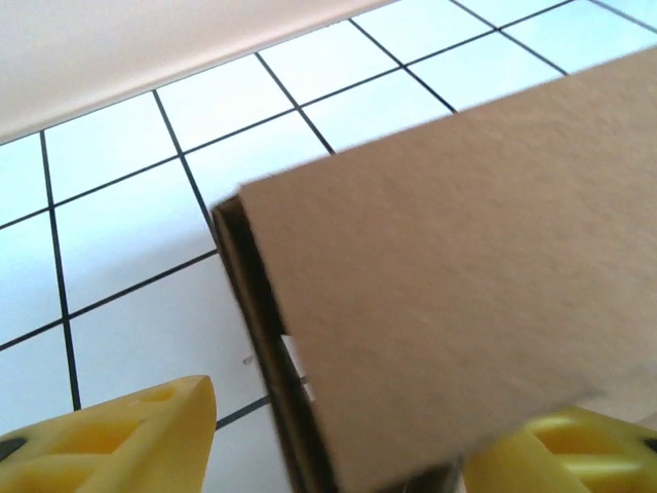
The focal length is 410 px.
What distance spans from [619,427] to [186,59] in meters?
0.424

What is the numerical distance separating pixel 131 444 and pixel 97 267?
0.229 meters

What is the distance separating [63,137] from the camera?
33.8cm

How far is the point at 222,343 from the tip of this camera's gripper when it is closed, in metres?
0.142

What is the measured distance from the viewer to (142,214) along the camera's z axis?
0.922 ft

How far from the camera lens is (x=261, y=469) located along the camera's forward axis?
186 millimetres

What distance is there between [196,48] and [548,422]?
420mm

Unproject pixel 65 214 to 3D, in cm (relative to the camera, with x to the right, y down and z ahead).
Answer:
(-18.7, -2.5, 28.8)

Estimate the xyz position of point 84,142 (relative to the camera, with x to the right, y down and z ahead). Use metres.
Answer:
(-0.199, -0.088, 0.331)

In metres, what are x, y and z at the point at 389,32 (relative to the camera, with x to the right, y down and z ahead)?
(0.059, -0.202, 0.377)

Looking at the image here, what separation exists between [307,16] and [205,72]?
123 millimetres

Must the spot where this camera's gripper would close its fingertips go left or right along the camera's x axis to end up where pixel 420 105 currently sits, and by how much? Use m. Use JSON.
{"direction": "right", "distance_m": 0.072}

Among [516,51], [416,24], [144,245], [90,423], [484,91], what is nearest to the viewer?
[90,423]

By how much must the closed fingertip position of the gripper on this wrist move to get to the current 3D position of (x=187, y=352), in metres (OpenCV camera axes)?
(-0.077, 0.023, 0.127)

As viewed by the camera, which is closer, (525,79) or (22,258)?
(22,258)

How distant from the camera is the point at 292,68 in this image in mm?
361

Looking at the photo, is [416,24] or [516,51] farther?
[416,24]

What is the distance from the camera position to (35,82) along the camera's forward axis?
0.352 meters

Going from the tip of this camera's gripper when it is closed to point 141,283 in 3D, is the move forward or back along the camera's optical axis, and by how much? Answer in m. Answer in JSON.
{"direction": "forward", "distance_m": 0.155}

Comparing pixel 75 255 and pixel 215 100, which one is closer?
pixel 75 255

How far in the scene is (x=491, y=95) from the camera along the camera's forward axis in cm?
31.4

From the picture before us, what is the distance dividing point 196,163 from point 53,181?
113 mm

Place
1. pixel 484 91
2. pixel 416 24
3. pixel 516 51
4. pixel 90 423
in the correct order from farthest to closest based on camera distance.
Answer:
pixel 416 24 → pixel 516 51 → pixel 484 91 → pixel 90 423

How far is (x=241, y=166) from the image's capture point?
29.7 cm

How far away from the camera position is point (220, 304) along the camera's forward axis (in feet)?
0.774

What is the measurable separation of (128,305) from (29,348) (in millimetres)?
59

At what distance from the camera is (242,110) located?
334 mm
